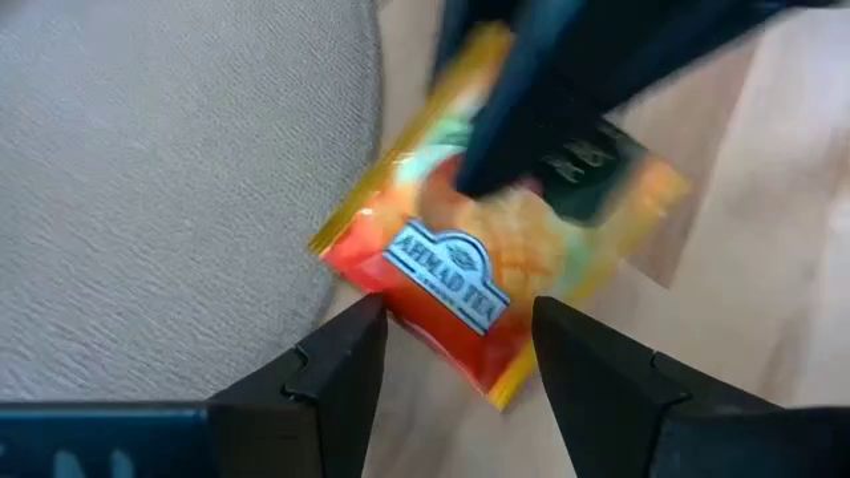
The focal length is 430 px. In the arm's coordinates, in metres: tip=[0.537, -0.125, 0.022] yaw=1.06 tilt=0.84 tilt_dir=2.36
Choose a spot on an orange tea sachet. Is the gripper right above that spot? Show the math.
Orange tea sachet: at (497, 259)
Where the gripper would land: (467, 317)
Gap right in the image ≈ 0.003 m
Gap up in the image ≈ 0.011 m
Image right, in the arm's axes = (cos(yaw), sin(yaw)) = (cos(1.06), sin(1.06)) = (0.489, 0.872)
Image up, in the arm's axes = (-sin(yaw), cos(yaw)) = (-0.872, 0.489)
Move = gap right × image right + gap up × image up = 0.003 × (0.489, 0.872) + 0.011 × (-0.872, 0.489) = (-0.008, 0.008) m
New position = tip + move = (0.537, -0.125) + (-0.008, 0.008) = (0.529, -0.117) m
Distance to move = √((-0.008)² + 0.008²) = 0.011 m
Lined up (within 0.02 m)? 0.011 < 0.02, so yes
